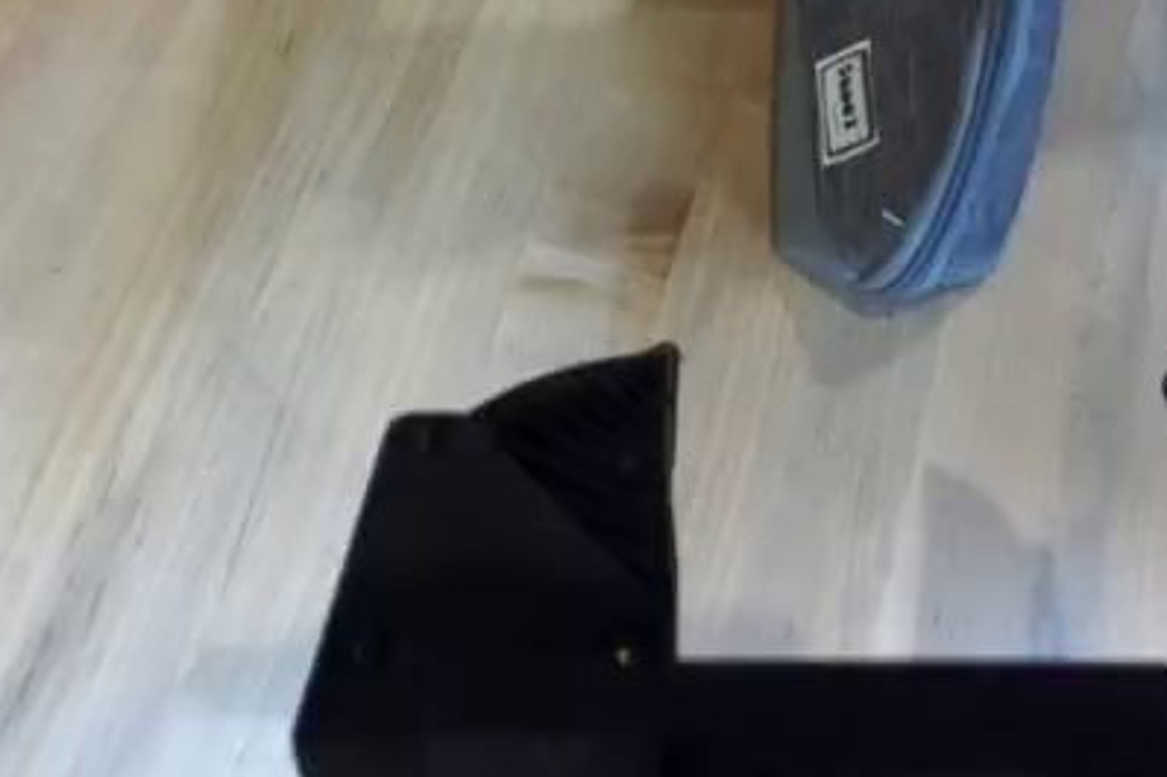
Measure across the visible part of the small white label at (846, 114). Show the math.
Real size ≈ 3.4 cm
Edge pixels: (841, 53), (850, 158)
Size in pixels = √((850 - 841)² + (158 - 53)²) = 105 px
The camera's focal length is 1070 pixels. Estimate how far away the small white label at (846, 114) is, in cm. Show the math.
Distance from the camera = focal length × real size / size in pixels = 1070 × 3.4 / 105 = 34.6 cm
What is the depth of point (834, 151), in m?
0.336
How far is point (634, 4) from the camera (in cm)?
37.6
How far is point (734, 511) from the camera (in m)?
0.327
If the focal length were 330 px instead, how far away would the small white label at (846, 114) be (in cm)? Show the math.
Distance from the camera = focal length × real size / size in pixels = 330 × 3.4 / 105 = 10.7 cm
